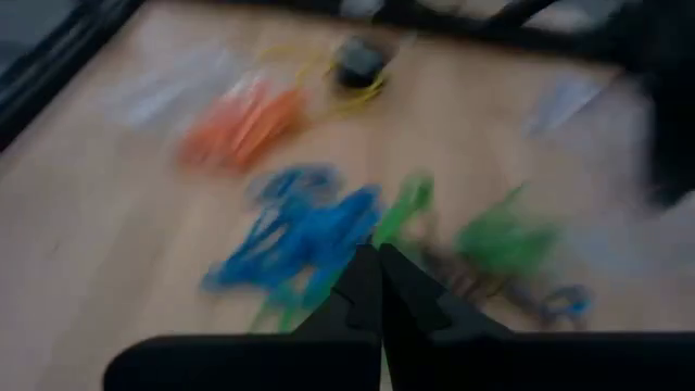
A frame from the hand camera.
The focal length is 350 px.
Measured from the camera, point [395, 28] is 21 inches away.
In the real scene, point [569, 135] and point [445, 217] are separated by 9 inches, point to point.
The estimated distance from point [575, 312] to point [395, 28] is 17 inches.
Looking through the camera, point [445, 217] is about 13 inches away.
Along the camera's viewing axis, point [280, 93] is 14 inches out.
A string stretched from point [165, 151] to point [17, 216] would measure 5 inches.
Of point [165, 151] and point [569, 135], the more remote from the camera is point [569, 135].
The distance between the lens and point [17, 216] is 11 inches.
